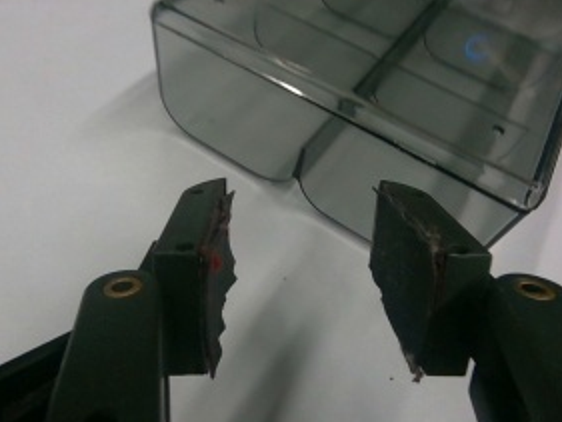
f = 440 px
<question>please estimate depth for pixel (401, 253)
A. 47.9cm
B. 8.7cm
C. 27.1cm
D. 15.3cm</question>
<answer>B.</answer>
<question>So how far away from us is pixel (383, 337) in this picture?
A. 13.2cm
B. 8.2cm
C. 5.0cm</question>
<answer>A.</answer>
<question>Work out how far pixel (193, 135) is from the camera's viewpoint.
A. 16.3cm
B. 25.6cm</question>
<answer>A.</answer>
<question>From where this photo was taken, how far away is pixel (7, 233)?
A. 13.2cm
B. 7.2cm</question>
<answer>A.</answer>
